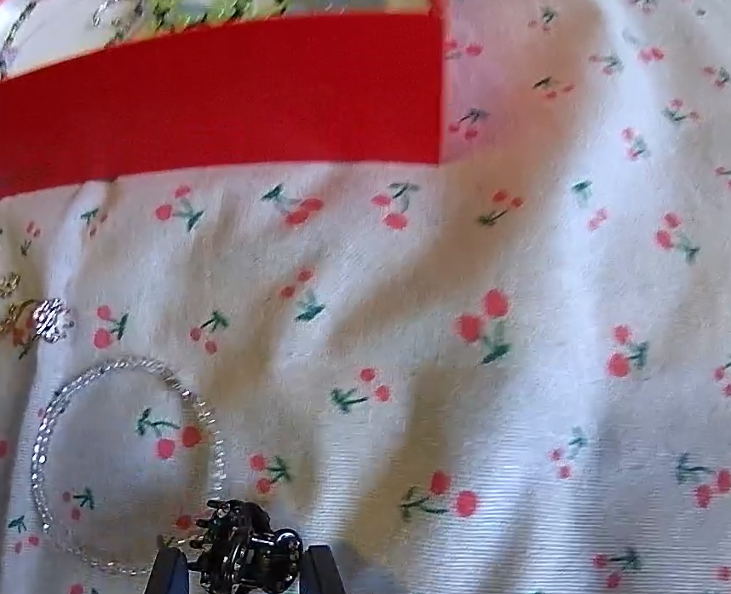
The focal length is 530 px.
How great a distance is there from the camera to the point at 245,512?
0.11 metres

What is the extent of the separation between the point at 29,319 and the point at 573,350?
165 mm

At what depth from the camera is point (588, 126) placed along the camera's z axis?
0.14 meters

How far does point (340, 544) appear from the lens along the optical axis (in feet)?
0.37

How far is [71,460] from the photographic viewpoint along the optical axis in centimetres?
13.1

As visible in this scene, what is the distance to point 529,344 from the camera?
0.397 ft

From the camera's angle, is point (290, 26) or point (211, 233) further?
point (211, 233)

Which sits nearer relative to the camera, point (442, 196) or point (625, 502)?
point (625, 502)

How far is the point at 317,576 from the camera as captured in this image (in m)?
0.10

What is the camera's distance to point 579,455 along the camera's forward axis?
12.1 cm

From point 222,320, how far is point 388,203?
57 millimetres

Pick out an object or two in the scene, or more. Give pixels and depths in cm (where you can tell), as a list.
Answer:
- black ring (249, 550)
- clear beaded bracelet (121, 461)
- red box (244, 103): 13.4 cm
- cherry-print cloth (628, 427): 12.3 cm

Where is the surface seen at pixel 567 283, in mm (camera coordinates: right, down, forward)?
(51, -6, 127)

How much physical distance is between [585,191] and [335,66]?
0.237 feet

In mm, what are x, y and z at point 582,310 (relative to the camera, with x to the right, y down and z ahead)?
(56, 1, 127)

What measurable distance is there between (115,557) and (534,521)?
0.11 m

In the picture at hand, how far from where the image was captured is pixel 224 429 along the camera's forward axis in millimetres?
130
